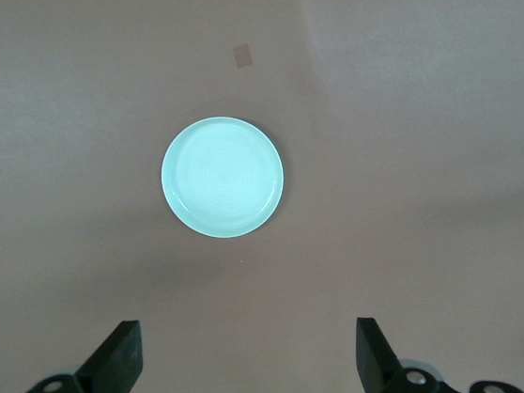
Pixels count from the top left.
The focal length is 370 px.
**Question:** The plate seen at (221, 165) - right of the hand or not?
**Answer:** No

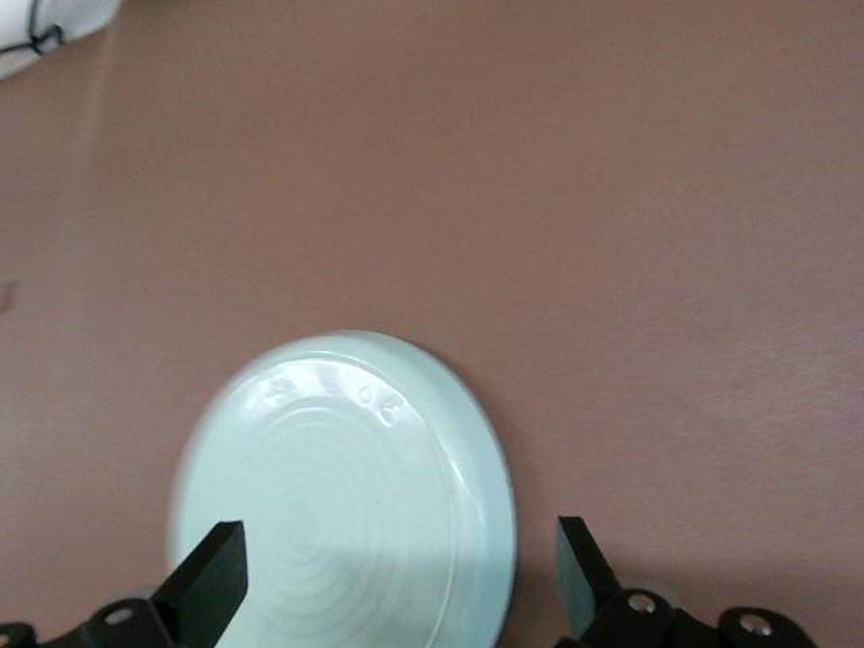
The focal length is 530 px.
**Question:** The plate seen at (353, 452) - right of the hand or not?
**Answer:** No

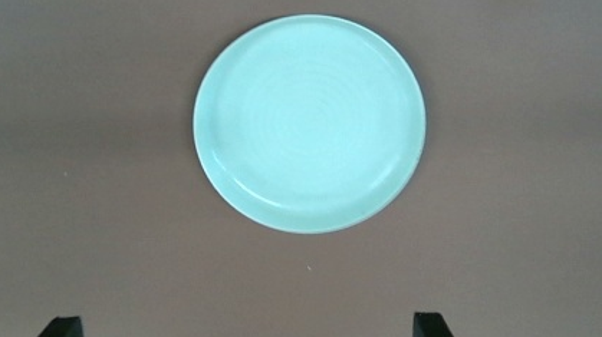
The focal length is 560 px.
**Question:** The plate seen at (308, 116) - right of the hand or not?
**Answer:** Yes

